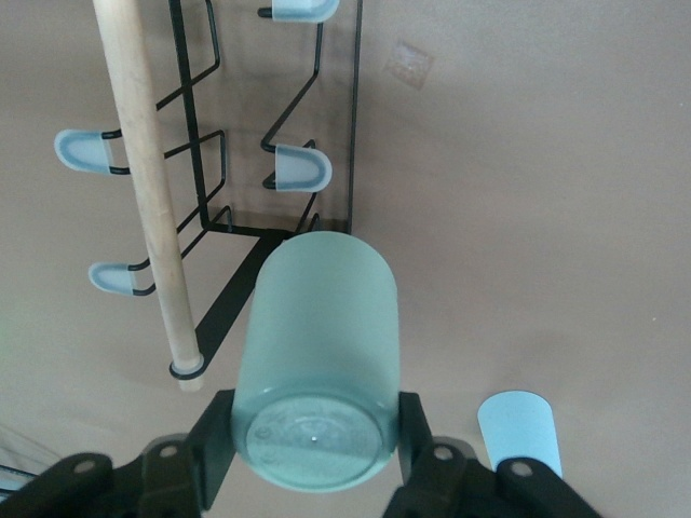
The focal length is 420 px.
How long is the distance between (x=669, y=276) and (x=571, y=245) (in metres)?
0.088

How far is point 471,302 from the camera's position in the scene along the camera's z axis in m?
0.382

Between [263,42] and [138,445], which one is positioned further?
[138,445]

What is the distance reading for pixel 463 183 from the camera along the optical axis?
327mm

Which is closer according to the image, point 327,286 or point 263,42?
point 327,286

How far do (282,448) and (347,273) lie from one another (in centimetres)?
6.8

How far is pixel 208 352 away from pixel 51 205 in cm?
27.7

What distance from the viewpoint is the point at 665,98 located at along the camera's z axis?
27.9 centimetres

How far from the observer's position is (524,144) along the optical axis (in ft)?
1.004

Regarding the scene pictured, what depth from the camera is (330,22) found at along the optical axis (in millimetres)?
283

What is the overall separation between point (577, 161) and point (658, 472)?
388 millimetres

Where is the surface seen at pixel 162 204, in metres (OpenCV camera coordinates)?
(-0.076, -0.023, 0.171)

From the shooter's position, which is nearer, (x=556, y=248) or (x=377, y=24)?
(x=377, y=24)

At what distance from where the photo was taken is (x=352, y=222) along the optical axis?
358 millimetres

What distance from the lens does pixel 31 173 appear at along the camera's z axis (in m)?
0.375

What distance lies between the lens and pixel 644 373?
1.302ft

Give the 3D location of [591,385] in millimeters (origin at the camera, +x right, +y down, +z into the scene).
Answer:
(242, 125, 413)

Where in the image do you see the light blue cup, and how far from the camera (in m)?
[519, 430], 0.402 m
